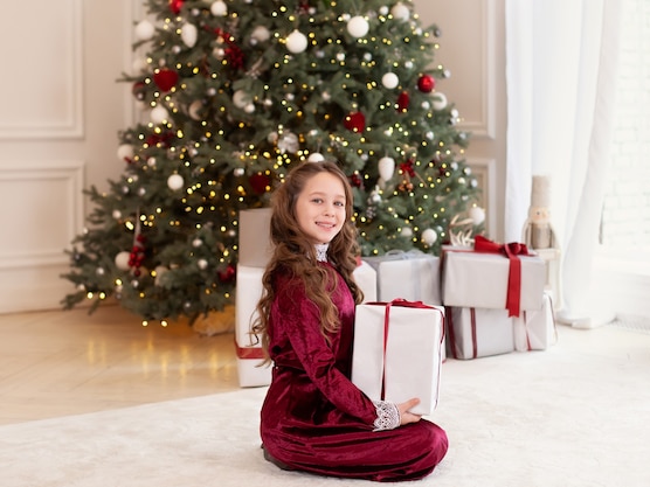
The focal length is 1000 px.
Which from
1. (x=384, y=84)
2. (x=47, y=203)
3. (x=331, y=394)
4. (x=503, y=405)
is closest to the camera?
(x=331, y=394)

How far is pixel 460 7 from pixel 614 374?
2.48m

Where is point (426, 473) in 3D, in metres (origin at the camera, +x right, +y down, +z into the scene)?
(0.29, 0.65, 2.83)

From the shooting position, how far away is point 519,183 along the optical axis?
5.36 metres

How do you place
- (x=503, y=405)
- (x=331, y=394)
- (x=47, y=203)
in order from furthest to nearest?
1. (x=47, y=203)
2. (x=503, y=405)
3. (x=331, y=394)

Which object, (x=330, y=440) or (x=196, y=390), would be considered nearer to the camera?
(x=330, y=440)

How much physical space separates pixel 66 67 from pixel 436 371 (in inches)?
143

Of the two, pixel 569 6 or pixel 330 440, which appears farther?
pixel 569 6

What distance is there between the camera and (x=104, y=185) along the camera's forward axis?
19.0 ft

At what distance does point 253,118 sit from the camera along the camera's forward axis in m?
4.64

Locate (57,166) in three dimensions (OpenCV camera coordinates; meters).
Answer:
(-1.50, -0.43, 5.64)

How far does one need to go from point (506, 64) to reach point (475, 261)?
159cm

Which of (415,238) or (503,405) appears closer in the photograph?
(503,405)

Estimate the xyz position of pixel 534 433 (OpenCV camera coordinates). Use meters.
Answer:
(0.68, 0.62, 3.25)

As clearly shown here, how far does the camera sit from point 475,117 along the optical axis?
222 inches

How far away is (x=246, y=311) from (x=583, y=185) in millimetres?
1998

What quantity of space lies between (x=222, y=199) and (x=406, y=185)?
892mm

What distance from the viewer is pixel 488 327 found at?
173 inches

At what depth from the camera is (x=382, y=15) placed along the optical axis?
4.74m

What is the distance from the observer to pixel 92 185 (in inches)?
223

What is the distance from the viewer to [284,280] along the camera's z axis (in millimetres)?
2838

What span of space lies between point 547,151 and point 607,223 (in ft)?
1.97

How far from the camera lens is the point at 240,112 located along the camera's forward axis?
15.2 ft
